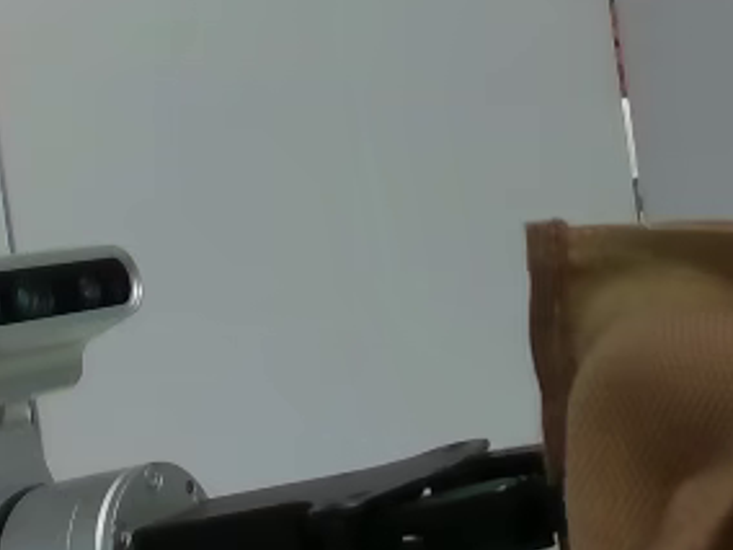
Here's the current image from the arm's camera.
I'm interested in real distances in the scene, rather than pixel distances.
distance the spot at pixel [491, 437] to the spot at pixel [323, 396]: 11.3cm
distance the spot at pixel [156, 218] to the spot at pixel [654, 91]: 31.6cm
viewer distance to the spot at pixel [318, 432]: 93.0cm
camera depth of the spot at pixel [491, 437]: 96.8cm
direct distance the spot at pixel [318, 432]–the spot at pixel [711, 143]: 28.8cm
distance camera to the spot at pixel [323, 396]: 93.0cm
